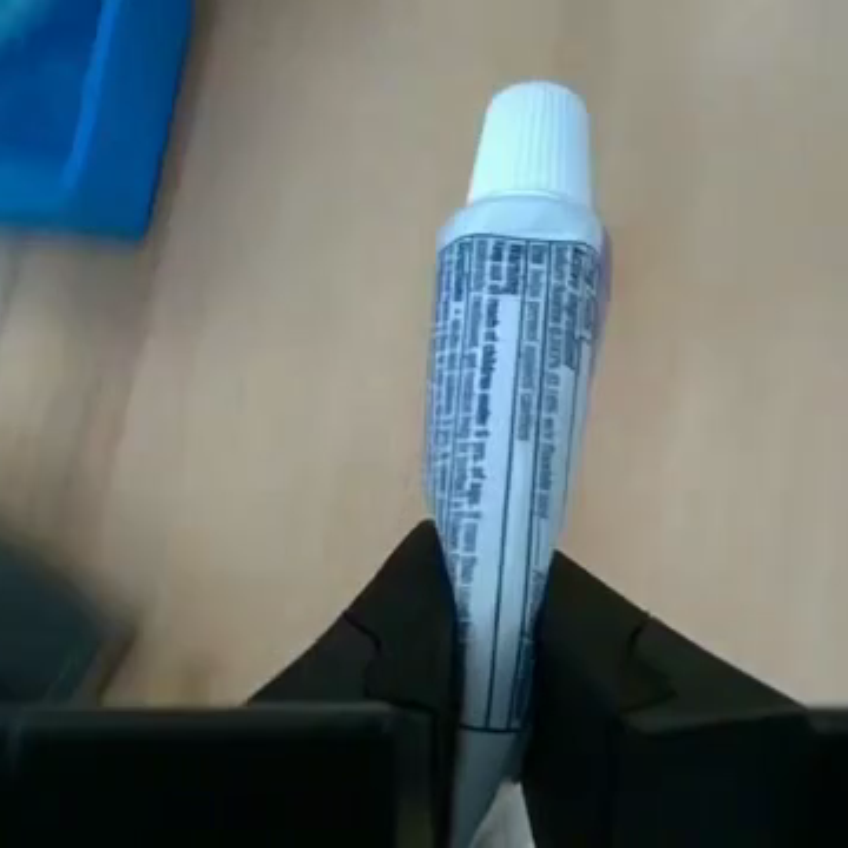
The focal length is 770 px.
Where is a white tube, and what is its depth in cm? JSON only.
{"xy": [521, 290], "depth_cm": 8.5}
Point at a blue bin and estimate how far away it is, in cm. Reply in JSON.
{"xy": [107, 71], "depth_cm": 18.5}
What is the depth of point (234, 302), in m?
0.229
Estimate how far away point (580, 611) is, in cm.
7.6
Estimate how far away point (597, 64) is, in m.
0.225
